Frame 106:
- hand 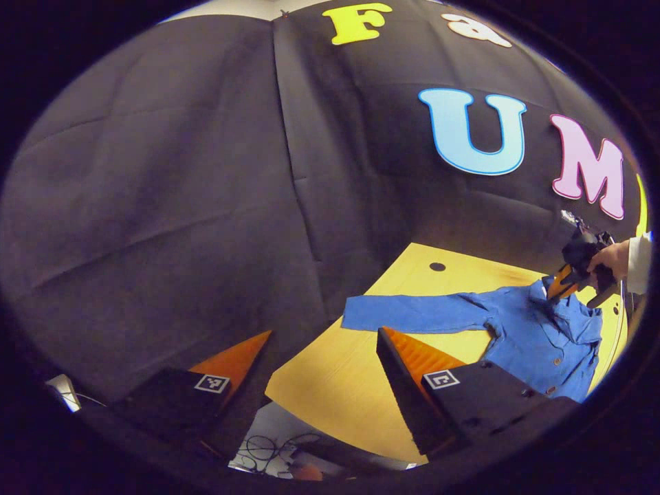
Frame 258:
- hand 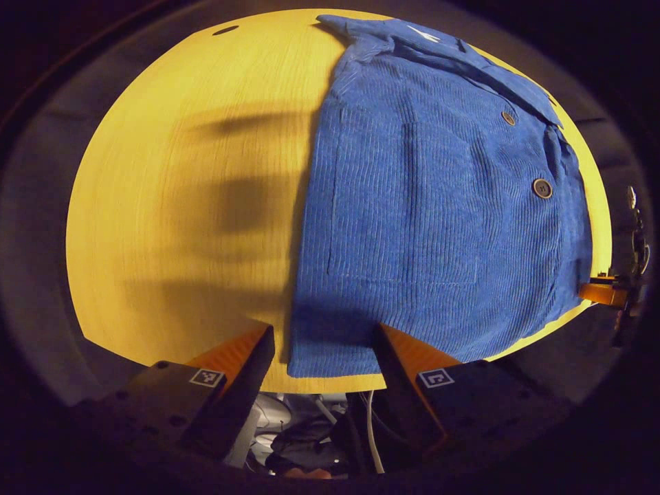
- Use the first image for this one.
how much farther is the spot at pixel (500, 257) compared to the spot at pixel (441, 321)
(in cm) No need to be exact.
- The difference in camera distance, the spot at pixel (500, 257) minus the spot at pixel (441, 321), is 15 cm.
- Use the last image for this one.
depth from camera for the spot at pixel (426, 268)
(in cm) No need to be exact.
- The spot at pixel (426, 268) is at a depth of 14 cm.
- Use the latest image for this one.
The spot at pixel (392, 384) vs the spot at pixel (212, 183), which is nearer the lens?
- Between the spot at pixel (392, 384) and the spot at pixel (212, 183), the one that comes first in depth is the spot at pixel (392, 384).
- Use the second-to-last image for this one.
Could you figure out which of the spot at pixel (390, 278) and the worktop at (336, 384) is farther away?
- Out of the spot at pixel (390, 278) and the worktop at (336, 384), the one further from the camera is the spot at pixel (390, 278).
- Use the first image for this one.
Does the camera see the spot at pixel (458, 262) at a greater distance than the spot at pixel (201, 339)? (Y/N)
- Y
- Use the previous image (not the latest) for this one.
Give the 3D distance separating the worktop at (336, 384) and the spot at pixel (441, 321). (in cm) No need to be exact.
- The estimated distance from the spot at pixel (441, 321) to the worktop at (336, 384) is 29 cm.
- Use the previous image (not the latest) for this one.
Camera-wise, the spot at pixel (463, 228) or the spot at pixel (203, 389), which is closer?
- Of the spot at pixel (463, 228) and the spot at pixel (203, 389), nearest the camera position is the spot at pixel (203, 389).
